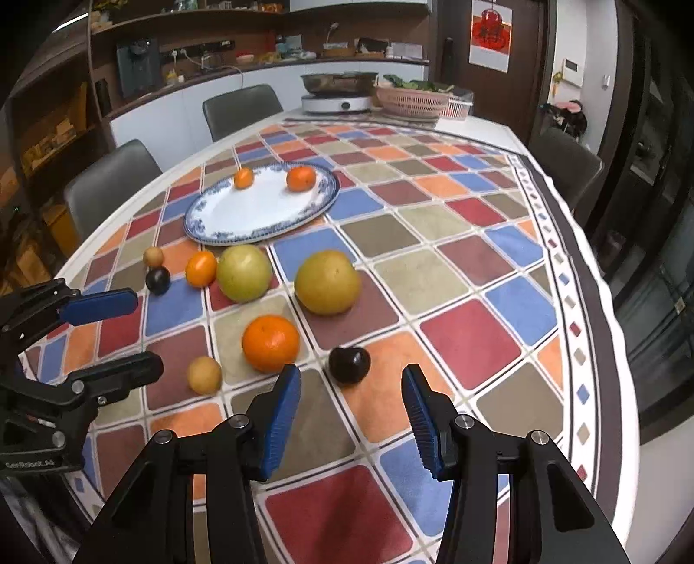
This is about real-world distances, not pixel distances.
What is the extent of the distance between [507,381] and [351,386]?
11.8cm

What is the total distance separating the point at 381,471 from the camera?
0.137m

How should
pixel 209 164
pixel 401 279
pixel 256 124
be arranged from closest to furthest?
pixel 401 279 → pixel 209 164 → pixel 256 124

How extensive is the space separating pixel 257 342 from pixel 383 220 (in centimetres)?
20.5

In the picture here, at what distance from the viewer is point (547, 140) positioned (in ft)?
1.779

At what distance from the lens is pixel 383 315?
8.39 inches

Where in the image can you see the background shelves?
(52, 130)

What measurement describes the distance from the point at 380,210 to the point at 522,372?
0.237 meters

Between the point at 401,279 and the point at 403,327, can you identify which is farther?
the point at 401,279

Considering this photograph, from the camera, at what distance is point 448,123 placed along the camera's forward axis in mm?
684

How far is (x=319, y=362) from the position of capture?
187mm

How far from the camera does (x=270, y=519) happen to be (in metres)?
0.114

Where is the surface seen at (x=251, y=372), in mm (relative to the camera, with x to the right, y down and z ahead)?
(-72, 53, 181)

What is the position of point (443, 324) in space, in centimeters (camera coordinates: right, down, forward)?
(7.4, 2.1, 20.6)

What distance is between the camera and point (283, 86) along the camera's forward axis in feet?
4.361

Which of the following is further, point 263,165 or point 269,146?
point 269,146

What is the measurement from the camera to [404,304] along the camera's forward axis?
22.0cm

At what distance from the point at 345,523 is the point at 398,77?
1058mm
